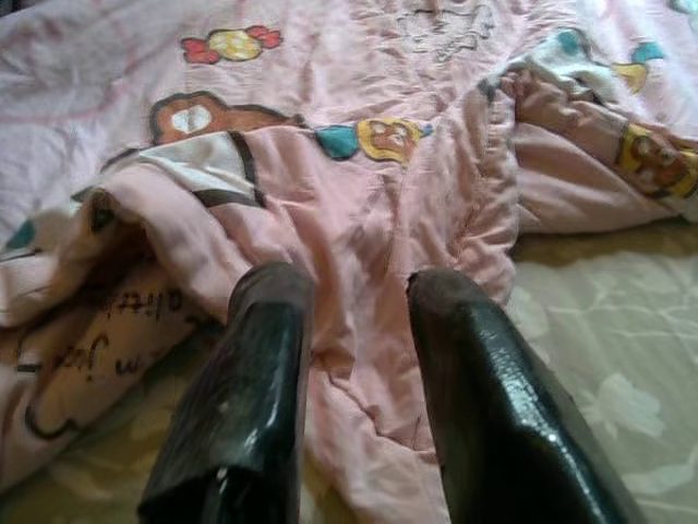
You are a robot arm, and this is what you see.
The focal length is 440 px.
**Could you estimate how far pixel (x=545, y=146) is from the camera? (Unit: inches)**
14.5 in

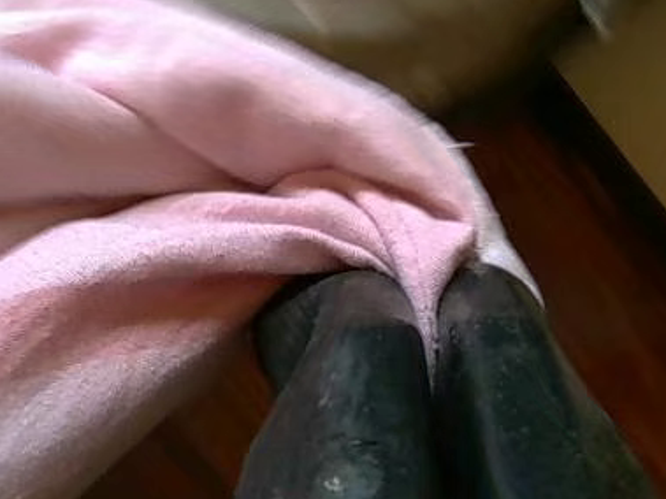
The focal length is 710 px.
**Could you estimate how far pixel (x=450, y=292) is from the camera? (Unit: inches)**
3.2 in

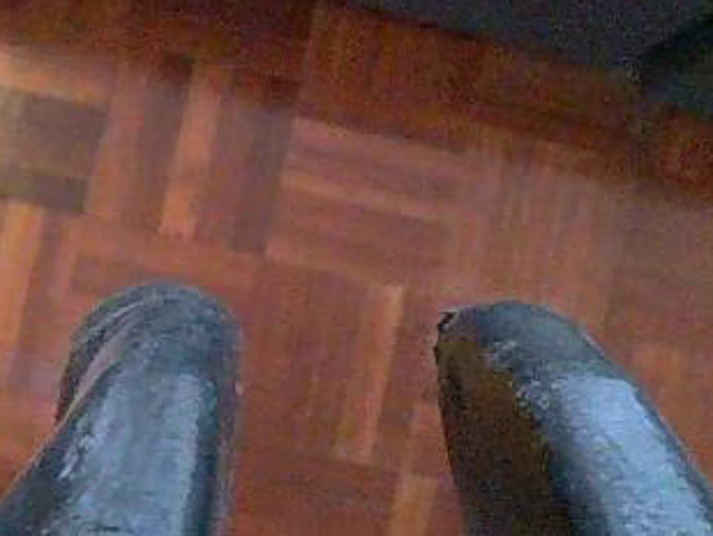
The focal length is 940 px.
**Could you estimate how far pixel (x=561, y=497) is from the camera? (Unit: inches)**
2.6 in

